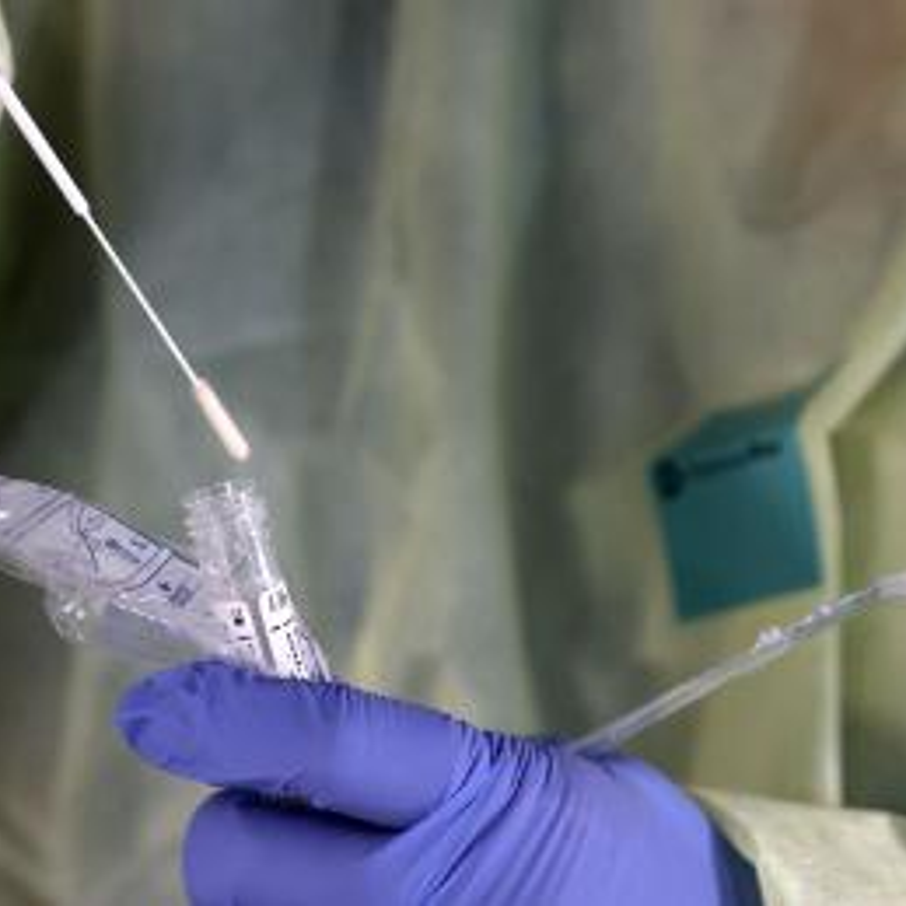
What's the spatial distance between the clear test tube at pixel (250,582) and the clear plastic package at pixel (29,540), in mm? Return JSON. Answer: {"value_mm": 45}
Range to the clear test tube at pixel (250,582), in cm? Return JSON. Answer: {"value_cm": 55.8}
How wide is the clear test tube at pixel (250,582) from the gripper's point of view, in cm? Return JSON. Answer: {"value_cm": 1.5}
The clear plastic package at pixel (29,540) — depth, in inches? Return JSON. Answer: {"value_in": 22.1}
